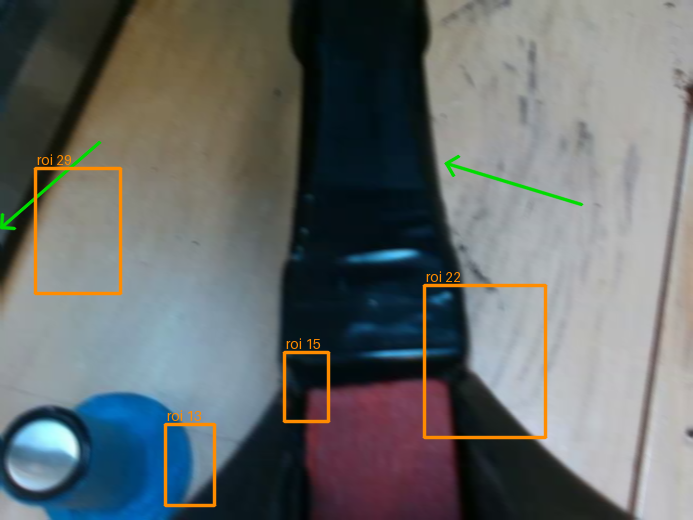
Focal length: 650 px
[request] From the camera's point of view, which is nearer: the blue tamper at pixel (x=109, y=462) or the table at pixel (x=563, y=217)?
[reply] the blue tamper
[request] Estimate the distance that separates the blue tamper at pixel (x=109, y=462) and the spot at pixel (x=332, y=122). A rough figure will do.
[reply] 13 centimeters
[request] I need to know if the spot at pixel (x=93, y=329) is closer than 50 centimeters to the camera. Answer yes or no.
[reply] yes
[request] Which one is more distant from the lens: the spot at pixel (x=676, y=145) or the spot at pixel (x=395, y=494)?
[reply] the spot at pixel (x=676, y=145)
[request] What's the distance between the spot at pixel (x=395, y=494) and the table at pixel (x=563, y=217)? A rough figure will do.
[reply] 21 centimeters
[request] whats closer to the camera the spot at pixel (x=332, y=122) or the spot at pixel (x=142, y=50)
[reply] the spot at pixel (x=332, y=122)
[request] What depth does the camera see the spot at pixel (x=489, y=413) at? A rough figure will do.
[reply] 10 centimeters
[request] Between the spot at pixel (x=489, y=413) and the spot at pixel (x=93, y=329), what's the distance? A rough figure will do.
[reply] 19 centimeters
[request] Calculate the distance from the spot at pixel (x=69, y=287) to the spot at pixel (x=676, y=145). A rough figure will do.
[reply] 26 centimeters
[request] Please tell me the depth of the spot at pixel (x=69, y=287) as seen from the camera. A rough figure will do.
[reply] 25 centimeters
